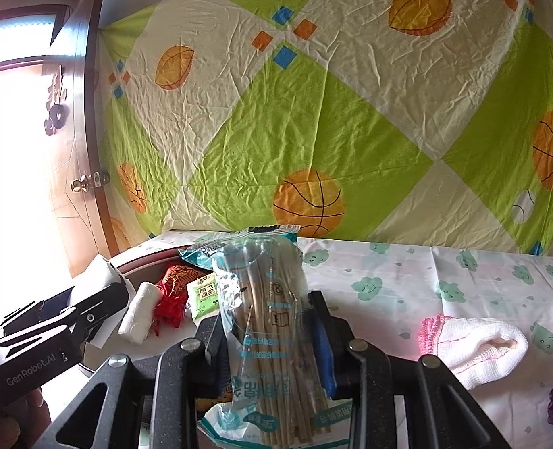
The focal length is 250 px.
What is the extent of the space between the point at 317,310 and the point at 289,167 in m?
0.393

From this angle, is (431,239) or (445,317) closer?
(445,317)

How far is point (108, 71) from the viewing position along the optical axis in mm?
585

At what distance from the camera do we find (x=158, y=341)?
0.796 ft

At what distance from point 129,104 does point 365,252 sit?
0.744 meters

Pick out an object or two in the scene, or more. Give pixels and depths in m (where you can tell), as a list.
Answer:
- pink-edged cloth (475,343)
- desk (471,279): 0.290 m

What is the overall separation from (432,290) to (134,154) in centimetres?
78.5

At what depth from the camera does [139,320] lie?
9.44 inches

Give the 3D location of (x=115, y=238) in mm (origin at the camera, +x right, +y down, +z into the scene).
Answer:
(-603, 46, 790)

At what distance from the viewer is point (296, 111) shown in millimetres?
418

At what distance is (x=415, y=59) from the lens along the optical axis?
299 millimetres

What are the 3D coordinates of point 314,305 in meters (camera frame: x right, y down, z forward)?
(0.016, 0.034, 0.101)

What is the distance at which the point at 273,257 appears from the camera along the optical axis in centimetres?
10.9

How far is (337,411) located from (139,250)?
61.0 cm

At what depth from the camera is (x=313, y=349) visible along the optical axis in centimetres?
9.0

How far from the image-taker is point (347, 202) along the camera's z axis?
450mm

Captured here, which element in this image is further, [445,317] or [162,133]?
[162,133]
